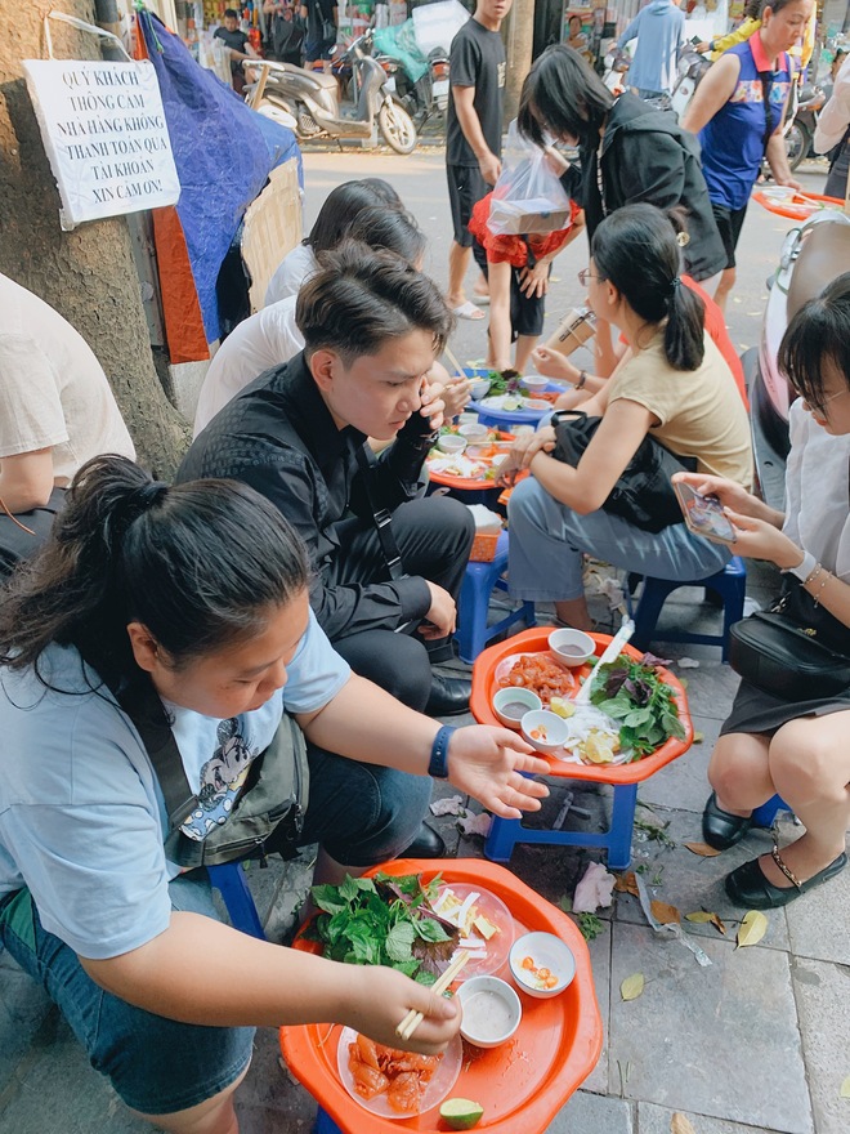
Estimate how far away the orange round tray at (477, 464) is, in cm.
357.0
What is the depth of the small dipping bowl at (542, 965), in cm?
185.3
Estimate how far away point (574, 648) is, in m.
2.762
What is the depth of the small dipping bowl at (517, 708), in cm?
255.5
